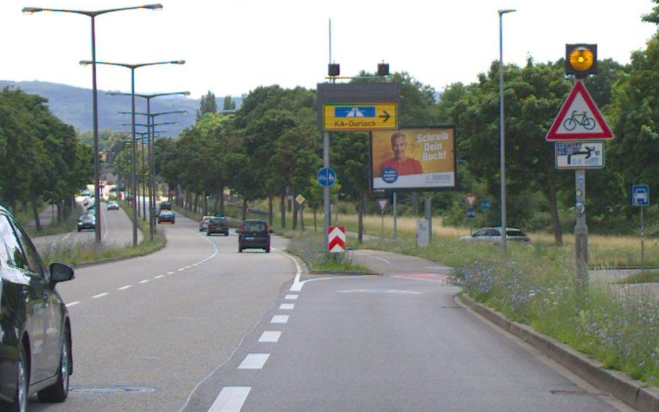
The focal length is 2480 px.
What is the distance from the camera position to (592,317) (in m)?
28.4

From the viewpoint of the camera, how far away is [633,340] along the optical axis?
22369mm

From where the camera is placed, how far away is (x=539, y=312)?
34991 millimetres

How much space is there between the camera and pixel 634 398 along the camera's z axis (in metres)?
20.5

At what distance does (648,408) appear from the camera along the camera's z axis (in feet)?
64.0

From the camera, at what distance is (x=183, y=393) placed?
2047cm

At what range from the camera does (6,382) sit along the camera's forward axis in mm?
15378

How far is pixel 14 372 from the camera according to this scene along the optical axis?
15.3m
